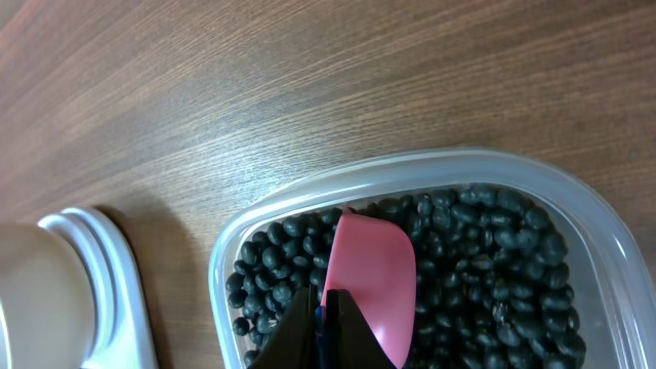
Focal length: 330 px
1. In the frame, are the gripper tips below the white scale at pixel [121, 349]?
no
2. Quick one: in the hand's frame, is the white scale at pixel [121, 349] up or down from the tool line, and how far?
down: 7.4 inches
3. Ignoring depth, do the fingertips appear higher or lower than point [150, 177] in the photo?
lower
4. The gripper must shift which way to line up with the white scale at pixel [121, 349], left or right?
left
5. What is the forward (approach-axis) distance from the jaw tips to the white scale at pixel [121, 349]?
5.3 inches
